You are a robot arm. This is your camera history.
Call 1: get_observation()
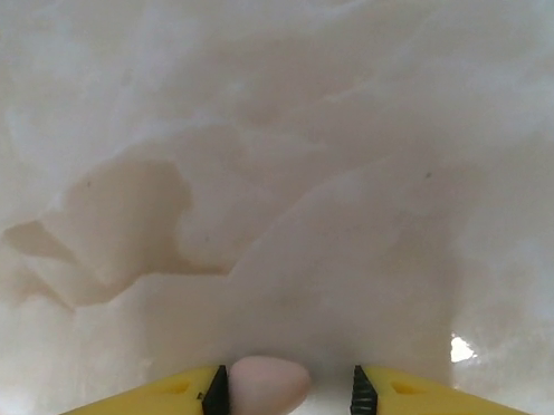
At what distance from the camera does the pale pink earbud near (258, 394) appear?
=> Looks like 0.089 m.
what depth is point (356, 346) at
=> 0.090 m or so.
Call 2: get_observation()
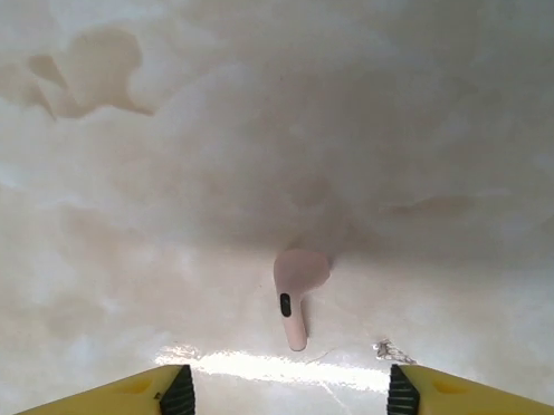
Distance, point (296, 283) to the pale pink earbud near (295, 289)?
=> My estimate is 0.002 m.
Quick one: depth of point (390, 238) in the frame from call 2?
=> It's 0.128 m away.
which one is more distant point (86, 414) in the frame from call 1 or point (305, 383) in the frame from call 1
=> Point (305, 383) in the frame from call 1, I'd say.
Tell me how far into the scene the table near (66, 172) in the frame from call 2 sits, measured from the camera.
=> About 0.148 m.
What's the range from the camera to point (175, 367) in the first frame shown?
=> Roughly 0.094 m.
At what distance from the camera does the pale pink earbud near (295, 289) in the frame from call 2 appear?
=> I'd say 0.131 m.
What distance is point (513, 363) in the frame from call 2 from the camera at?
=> About 0.125 m from the camera.
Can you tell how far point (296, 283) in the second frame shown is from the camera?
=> It's roughly 0.131 m from the lens.
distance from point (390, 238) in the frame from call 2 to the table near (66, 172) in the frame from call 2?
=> My estimate is 0.107 m.
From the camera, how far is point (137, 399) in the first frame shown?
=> Approximately 0.074 m.
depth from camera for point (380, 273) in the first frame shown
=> It's 0.086 m away.
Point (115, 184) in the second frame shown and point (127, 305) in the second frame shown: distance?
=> It comes to 0.041 m.
